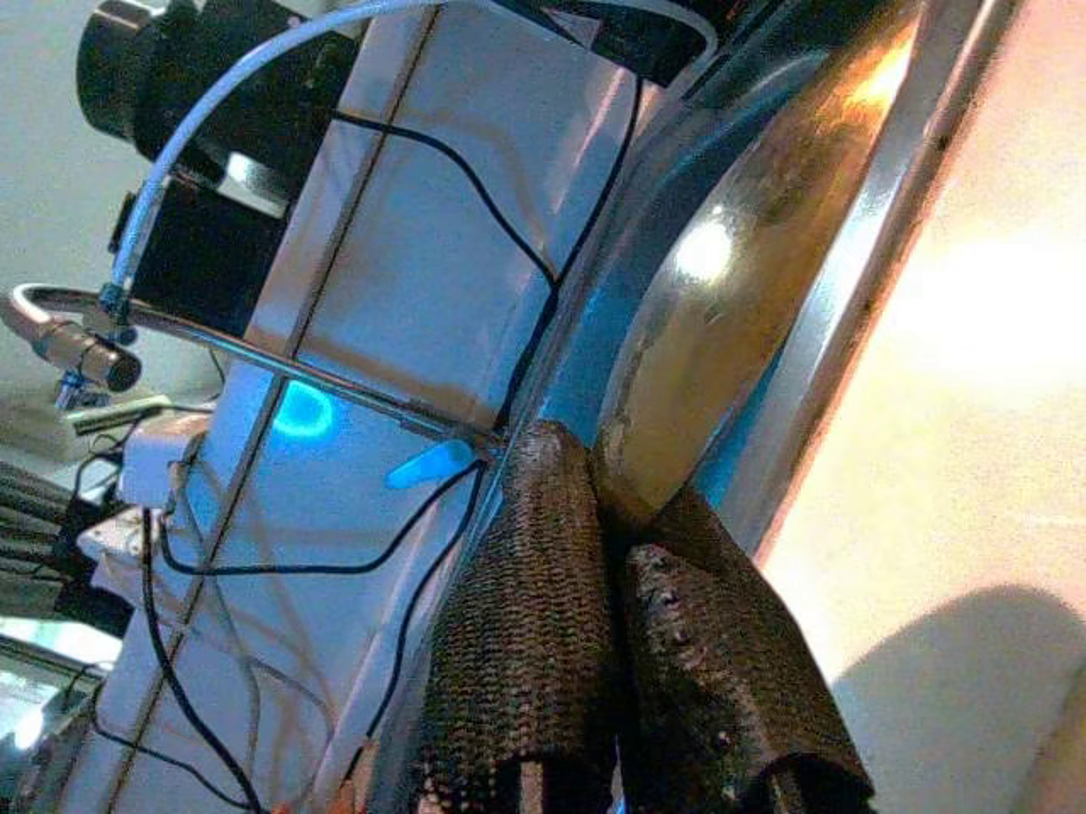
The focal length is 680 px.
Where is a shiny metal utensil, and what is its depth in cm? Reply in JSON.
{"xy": [725, 295], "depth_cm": 6.9}
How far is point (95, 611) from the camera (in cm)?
62.3
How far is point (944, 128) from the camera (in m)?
0.13
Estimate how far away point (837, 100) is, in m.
0.07
